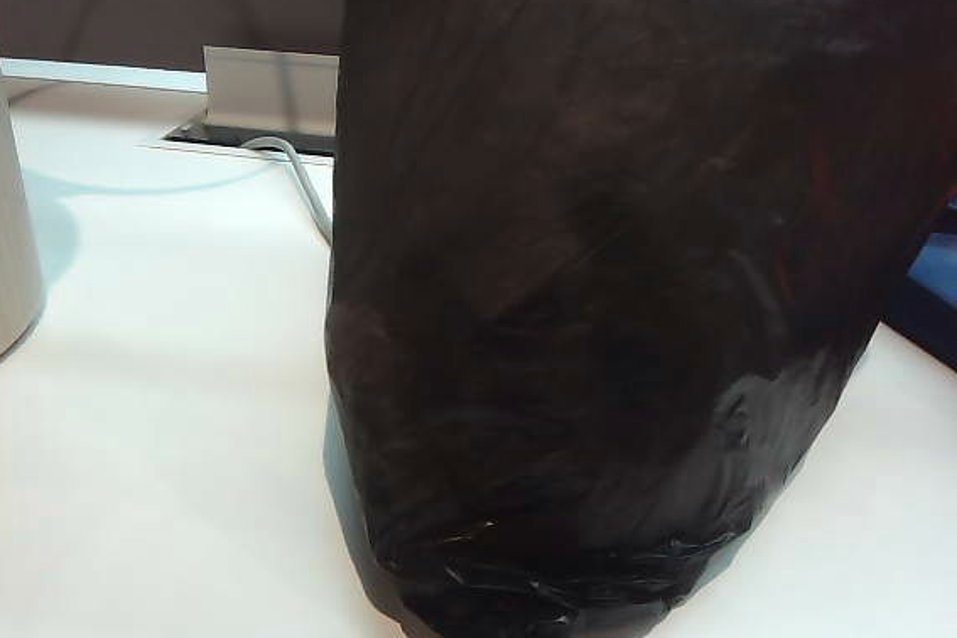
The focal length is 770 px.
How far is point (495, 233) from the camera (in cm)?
21.7
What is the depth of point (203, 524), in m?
0.286
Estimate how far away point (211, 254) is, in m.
0.473
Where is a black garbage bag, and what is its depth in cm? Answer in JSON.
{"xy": [640, 191], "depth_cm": 20.9}
